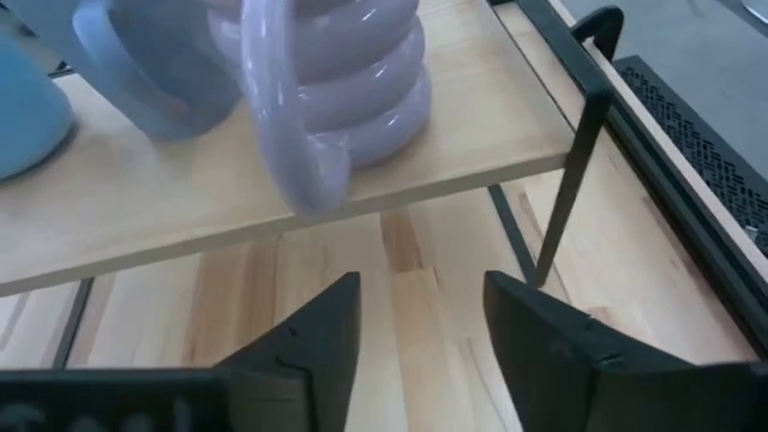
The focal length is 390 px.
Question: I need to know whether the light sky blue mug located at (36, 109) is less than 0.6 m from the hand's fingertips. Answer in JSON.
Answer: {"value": true}

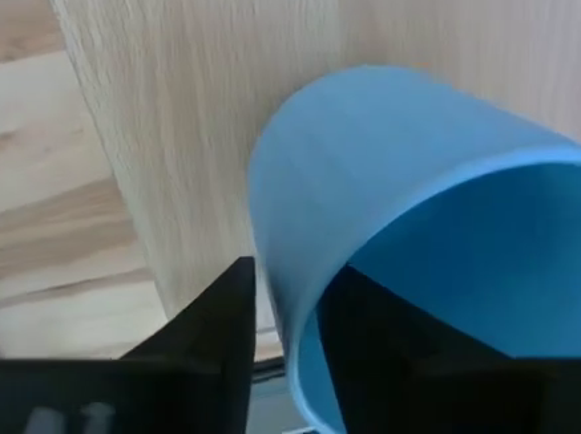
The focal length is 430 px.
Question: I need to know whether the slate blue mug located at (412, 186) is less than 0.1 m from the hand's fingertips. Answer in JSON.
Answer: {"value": true}

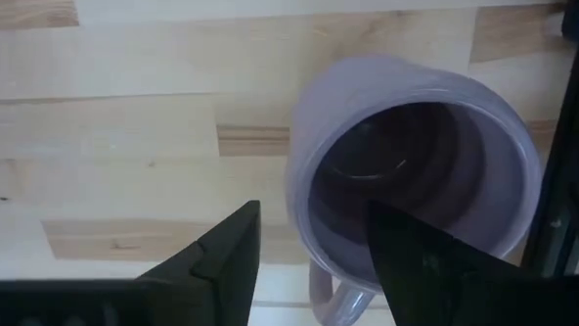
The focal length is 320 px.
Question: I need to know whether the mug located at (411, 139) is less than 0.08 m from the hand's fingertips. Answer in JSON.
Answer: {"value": false}

